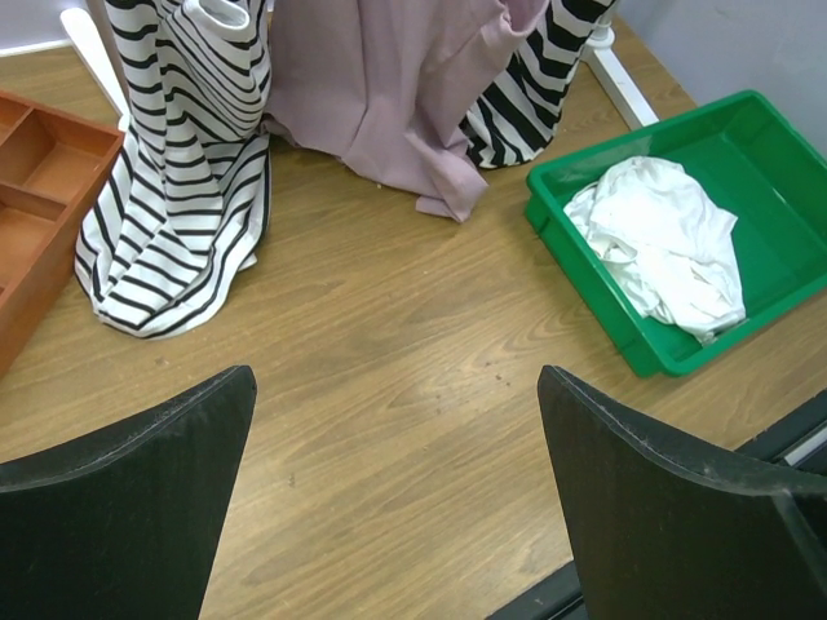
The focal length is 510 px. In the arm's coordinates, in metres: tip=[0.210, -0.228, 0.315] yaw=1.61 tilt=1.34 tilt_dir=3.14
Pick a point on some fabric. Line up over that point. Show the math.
Fabric: pixel (176, 220)
Spot straight below the gripper: (343, 500)
Offset right in the image: about -0.162 m
Offset up in the image: about 0.225 m
Image right, in the arm's axes = (cos(yaw), sin(yaw)) = (cos(1.61), sin(1.61)) = (-0.039, 0.999)
Image up, in the arm's axes = (-sin(yaw), cos(yaw)) = (-0.999, -0.039)
Move = offset right * image right + offset up * image up = -0.162 * (-0.039, 0.999) + 0.225 * (-0.999, -0.039) = (-0.218, -0.171) m
New position = tip + move = (0.210, -0.228) + (-0.218, -0.171) = (-0.008, -0.399) m
Length of the move = sqrt((-0.218)^2 + (-0.171)^2) = 0.277 m
Already lined up (within 0.02 m)? 0.277 >= 0.02, so no
